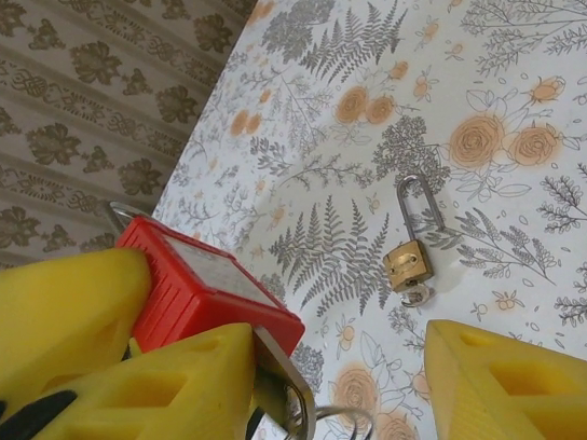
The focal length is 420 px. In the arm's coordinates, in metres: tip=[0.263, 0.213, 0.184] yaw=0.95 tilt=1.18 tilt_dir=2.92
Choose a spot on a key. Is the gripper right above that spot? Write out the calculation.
Key: at (284, 380)
Going straight down, the gripper lands at: (585, 396)
Offset right in the picture: about -0.011 m
Offset up in the picture: about -0.008 m, ignoring height (the point only appears above the landing spot because of the viewpoint)
Picture right, in the arm's axes = (cos(yaw), sin(yaw)) = (cos(0.95), sin(0.95)) = (0.582, 0.813)
Picture up, in the arm's axes = (-sin(yaw), cos(yaw)) = (-0.813, 0.582)
Move = offset right * picture right + offset up * picture up = -0.011 * (0.582, 0.813) + (-0.008) * (-0.813, 0.582) = (0.000, -0.014) m
Target = tip + move = (0.263, 0.213) + (0.000, -0.014) = (0.263, 0.199) m
Distance to move = sqrt(0.000^2 + (-0.014)^2) = 0.014 m
Lined up (within 0.02 m)? 0.014 < 0.02, so yes
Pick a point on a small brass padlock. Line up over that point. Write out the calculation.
Small brass padlock: at (408, 262)
Going straight down, the gripper lands at: (585, 396)
Offset right in the picture: about -0.079 m
Offset up in the picture: about 0.087 m
Picture right, in the arm's axes = (cos(yaw), sin(yaw)) = (cos(0.95), sin(0.95)) = (0.582, 0.813)
Picture up, in the arm's axes = (-sin(yaw), cos(yaw)) = (-0.813, 0.582)
Move = offset right * picture right + offset up * picture up = -0.079 * (0.582, 0.813) + 0.087 * (-0.813, 0.582) = (-0.117, -0.014) m
Target = tip + move = (0.263, 0.213) + (-0.117, -0.014) = (0.146, 0.199) m
Distance to move = sqrt((-0.117)^2 + (-0.014)^2) = 0.118 m
Lined up to begin with (within 0.02 m)? 0.118 >= 0.02, so no
